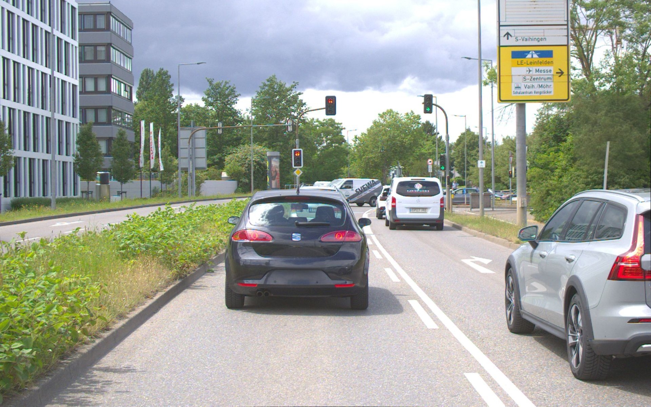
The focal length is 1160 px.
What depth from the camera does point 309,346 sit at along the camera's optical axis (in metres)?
11.0

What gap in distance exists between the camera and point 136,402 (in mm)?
8076

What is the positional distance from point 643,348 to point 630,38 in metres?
49.3

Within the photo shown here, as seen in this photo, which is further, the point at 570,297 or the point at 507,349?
the point at 507,349

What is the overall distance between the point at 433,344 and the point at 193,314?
11.3ft

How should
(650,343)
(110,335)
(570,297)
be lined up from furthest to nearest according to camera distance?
1. (110,335)
2. (570,297)
3. (650,343)

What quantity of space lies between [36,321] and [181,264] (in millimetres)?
8841

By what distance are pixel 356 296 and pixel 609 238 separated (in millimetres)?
4618

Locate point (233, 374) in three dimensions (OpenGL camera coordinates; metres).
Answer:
(-0.71, -1.39, -9.24)

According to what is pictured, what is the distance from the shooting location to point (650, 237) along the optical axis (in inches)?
322

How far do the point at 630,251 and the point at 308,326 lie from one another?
16.3 feet

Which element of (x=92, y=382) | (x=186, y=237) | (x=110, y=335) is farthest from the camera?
(x=186, y=237)

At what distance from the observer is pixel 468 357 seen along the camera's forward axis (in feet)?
33.8

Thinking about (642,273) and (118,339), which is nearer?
(642,273)

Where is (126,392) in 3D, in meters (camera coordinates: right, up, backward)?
(-1.43, -1.39, -8.42)

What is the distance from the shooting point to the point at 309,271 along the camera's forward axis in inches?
512

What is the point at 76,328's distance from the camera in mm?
9131

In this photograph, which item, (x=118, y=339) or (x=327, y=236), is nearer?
(x=118, y=339)

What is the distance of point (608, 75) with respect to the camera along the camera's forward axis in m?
49.9

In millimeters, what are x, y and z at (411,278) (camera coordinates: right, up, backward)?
(1435, -1283, -18955)

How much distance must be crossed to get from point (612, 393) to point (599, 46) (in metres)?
46.4

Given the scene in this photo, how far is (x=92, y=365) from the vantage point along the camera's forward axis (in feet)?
30.3

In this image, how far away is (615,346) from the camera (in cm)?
830
